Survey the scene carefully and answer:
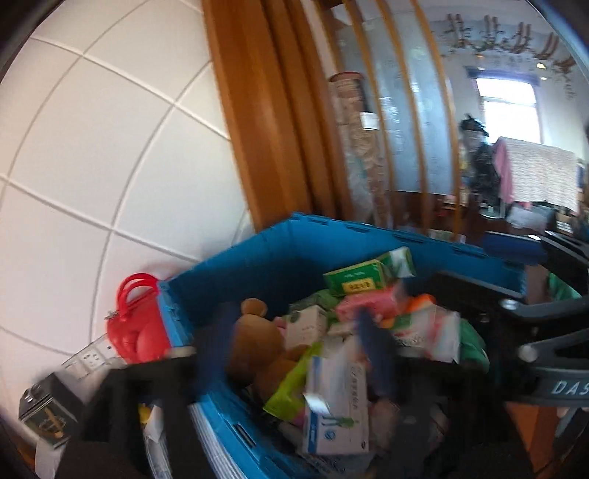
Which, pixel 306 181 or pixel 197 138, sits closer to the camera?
pixel 197 138

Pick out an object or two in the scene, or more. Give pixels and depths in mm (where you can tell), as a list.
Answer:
- brown teddy bear [257,339]: 319 mm
- red handbag [136,324]: 435 mm
- green box [356,276]: 416 mm
- blue crate [331,228]: 510 mm
- dark tin [47,415]
- power strip [92,357]

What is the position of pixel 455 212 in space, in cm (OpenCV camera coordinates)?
(93.8, -21.1, 105.6)

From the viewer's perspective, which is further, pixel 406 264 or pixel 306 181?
pixel 306 181

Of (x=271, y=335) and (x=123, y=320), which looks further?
(x=123, y=320)

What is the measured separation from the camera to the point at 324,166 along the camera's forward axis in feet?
2.71

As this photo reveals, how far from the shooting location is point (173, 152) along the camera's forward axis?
565mm

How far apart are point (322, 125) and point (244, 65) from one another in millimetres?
393

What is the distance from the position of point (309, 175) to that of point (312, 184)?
0.116ft

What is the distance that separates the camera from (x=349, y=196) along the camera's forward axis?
983 millimetres

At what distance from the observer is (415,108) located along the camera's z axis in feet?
3.04

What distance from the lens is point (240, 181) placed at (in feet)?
2.47

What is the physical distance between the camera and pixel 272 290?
23.67 inches

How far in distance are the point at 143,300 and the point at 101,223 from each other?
243mm

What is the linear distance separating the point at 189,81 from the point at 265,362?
0.80 meters

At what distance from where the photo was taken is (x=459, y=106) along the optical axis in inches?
80.88

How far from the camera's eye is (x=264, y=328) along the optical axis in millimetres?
333

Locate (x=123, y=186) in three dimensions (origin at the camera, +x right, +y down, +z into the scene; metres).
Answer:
(-0.468, -0.171, 0.477)
